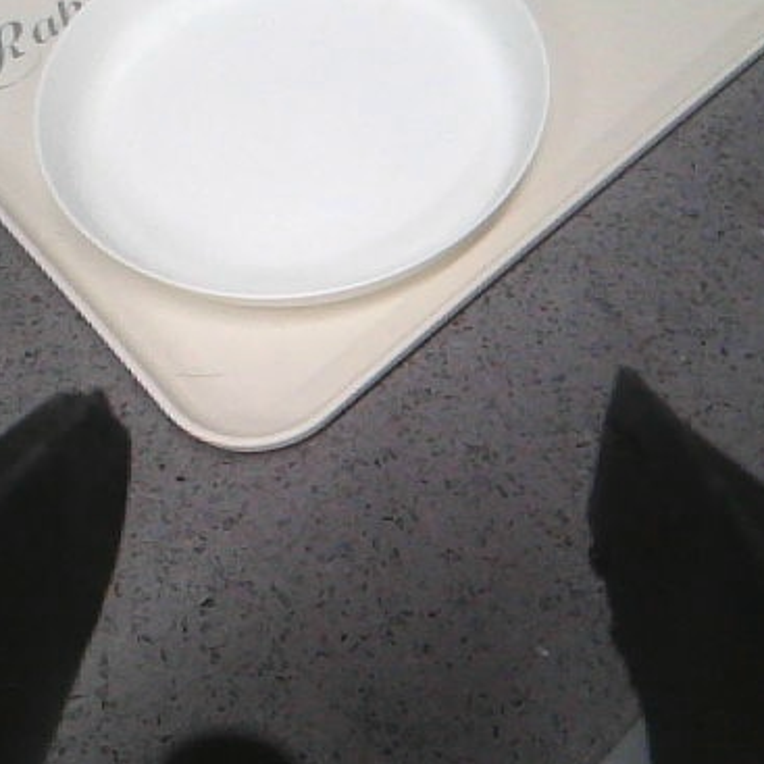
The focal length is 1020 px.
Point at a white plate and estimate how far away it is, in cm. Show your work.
Location: (296, 103)
Opposite edges: (38, 107), (546, 107)
Span in pixels = 546 - 38 = 508 px
Actual span: about 18.0 cm
Distance = focal length * actual span / span in pixels = 1020 * 18.0 / 508 = 36.1 cm
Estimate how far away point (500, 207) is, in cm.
33.8
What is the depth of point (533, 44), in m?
0.371
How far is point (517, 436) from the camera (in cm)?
30.6
